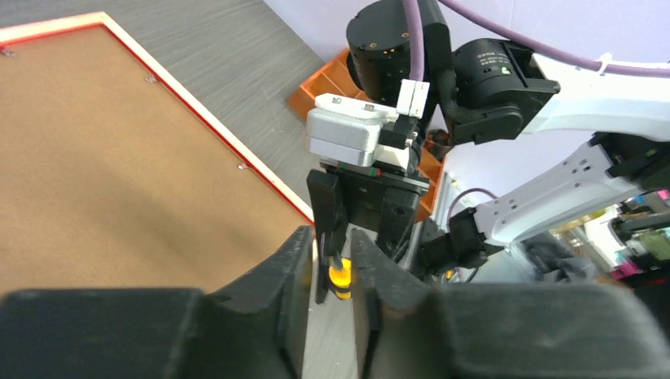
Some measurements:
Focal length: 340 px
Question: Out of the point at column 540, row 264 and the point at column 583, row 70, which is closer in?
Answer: the point at column 583, row 70

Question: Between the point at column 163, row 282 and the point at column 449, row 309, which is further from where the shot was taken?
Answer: the point at column 163, row 282

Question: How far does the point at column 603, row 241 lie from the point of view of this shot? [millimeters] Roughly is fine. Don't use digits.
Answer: one thousand two hundred eighty-six millimetres

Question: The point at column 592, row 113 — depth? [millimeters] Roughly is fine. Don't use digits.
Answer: two hundred ninety-nine millimetres

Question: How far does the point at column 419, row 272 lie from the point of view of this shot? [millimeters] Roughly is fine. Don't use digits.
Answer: six hundred thirty millimetres

